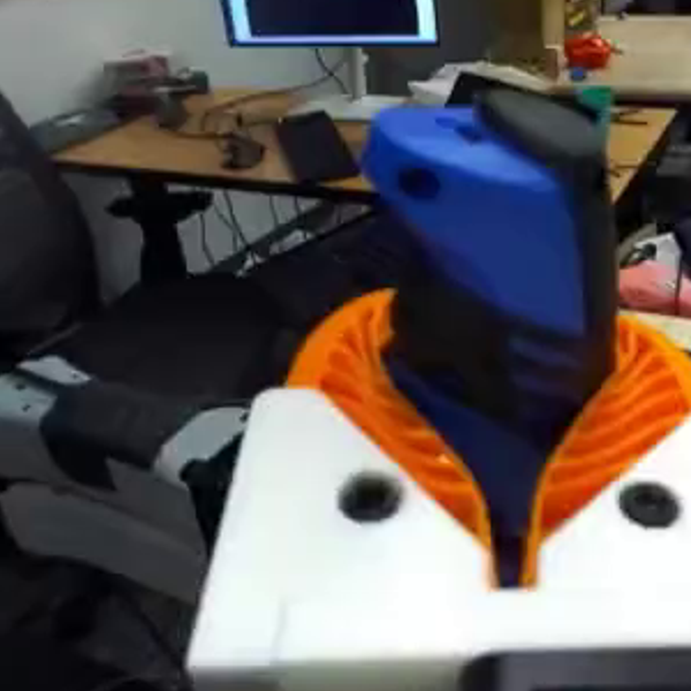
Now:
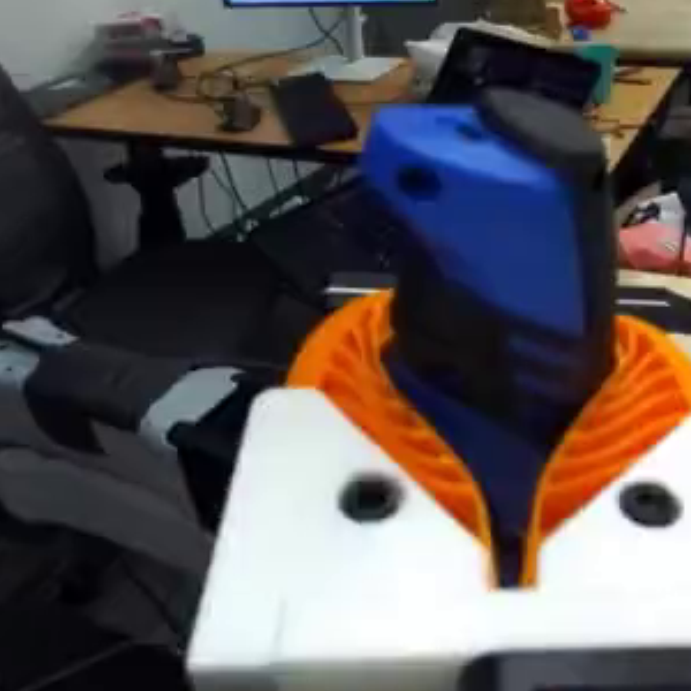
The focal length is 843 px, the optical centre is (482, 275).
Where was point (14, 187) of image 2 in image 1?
[20, 222]
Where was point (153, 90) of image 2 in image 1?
[157, 127]
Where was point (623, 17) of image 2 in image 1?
[620, 58]
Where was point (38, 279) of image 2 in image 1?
[39, 314]
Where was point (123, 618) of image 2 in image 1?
[117, 653]
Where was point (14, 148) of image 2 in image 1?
[21, 183]
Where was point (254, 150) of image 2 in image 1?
[256, 187]
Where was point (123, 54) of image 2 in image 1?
[129, 91]
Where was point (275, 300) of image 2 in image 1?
[275, 335]
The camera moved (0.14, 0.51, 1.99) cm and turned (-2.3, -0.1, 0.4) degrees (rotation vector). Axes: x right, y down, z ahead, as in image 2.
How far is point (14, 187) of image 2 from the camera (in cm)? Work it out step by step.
Match in image 1: (20, 222)
Lens distortion: small
Without the rotation = (20, 222) rotated by (2.3, 0.1, -0.4) degrees = (20, 191)
Shift in x = 20 - 14 = 6 px, too small to triangulate
Depth by eye ≈ 175.4 cm
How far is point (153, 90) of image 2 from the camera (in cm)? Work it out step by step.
Match in image 1: (157, 127)
Lens distortion: small
Without the rotation = (157, 127) rotated by (2.3, 0.1, -0.4) degrees = (155, 94)
Shift in y = 94 - 90 = 4 px, too small to triangulate
Depth by eye ≈ 208.1 cm
